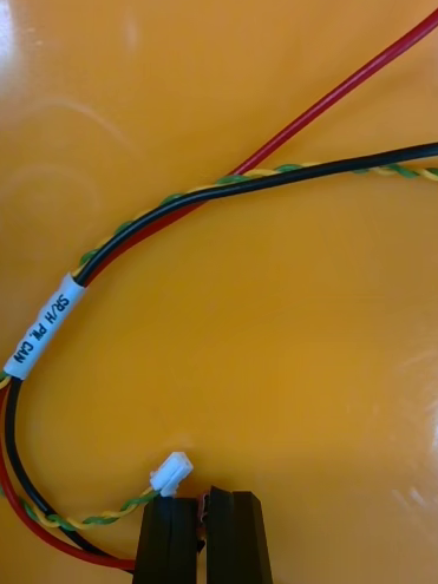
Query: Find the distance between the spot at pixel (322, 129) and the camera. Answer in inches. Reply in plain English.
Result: The spot at pixel (322, 129) lies at roughly 3.8 inches from the camera.
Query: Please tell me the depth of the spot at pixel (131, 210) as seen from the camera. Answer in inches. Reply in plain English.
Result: In camera coordinates, the spot at pixel (131, 210) has a depth of 4.0 inches.
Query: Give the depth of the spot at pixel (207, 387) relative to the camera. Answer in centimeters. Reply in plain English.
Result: In camera coordinates, the spot at pixel (207, 387) has a depth of 10.8 centimeters.
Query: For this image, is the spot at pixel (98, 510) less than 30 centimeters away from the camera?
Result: Yes.
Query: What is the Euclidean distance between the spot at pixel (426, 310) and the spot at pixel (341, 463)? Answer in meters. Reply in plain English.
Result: The actual distance between the spot at pixel (426, 310) and the spot at pixel (341, 463) is close to 0.041 meters.
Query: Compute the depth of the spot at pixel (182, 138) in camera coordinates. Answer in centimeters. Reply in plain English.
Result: In this image, the depth of the spot at pixel (182, 138) is roughly 9.7 centimeters.
